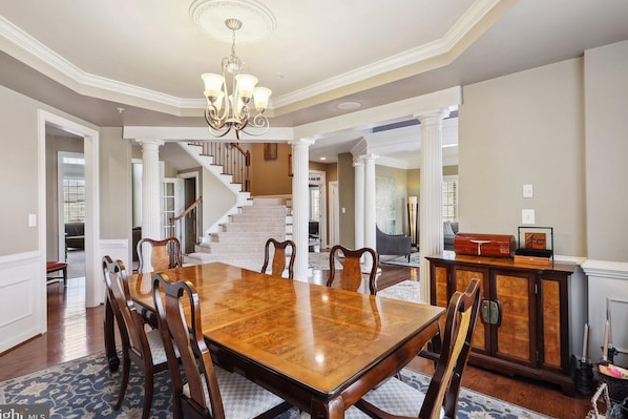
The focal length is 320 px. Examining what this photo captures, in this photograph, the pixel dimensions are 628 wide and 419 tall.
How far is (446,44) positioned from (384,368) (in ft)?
7.89

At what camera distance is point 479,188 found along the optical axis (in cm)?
297

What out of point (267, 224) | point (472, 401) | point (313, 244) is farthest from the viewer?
point (313, 244)

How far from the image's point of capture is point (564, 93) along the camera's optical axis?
2.50m

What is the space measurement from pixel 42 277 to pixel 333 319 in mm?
3497

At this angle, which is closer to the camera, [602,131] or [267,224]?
[602,131]

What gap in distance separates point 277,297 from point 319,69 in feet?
7.09

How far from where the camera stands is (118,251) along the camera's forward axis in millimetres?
4438

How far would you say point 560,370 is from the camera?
2.25 meters

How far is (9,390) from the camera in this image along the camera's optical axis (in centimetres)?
231

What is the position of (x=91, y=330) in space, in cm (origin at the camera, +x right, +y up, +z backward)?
(-236, -128, -345)

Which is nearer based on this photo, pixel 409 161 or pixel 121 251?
pixel 121 251

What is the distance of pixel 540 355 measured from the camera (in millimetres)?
2312

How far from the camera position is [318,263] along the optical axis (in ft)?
23.6

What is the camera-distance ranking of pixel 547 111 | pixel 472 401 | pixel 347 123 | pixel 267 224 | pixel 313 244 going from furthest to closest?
pixel 313 244
pixel 267 224
pixel 347 123
pixel 547 111
pixel 472 401

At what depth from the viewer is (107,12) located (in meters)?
2.12

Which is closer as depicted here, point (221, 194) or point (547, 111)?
point (547, 111)

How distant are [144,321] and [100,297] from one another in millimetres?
2812

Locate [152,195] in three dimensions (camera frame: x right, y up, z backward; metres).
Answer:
(-2.23, 0.19, -4.47)

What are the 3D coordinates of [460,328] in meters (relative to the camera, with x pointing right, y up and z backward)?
(0.50, -0.41, -1.12)

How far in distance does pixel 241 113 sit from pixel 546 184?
8.22 ft

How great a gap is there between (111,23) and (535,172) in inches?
135

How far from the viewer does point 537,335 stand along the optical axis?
2.32 metres
